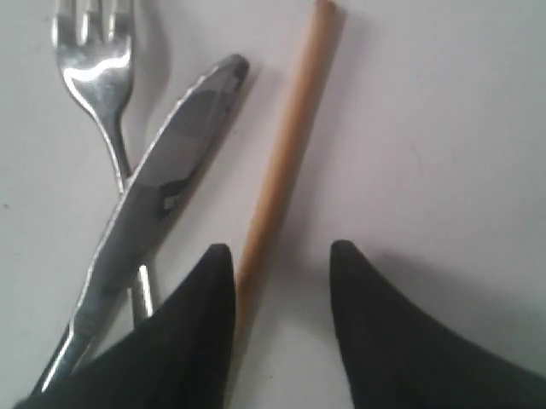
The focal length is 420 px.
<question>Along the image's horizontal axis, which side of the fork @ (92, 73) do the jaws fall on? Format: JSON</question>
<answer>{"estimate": "right"}</answer>
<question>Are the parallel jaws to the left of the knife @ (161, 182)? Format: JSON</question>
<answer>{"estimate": false}</answer>
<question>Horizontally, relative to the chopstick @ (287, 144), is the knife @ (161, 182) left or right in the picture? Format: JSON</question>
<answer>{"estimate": "left"}</answer>
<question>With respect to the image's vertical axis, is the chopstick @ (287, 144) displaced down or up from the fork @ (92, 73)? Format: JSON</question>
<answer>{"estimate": "down"}</answer>
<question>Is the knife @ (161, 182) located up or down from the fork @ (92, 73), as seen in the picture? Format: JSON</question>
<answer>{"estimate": "down"}</answer>
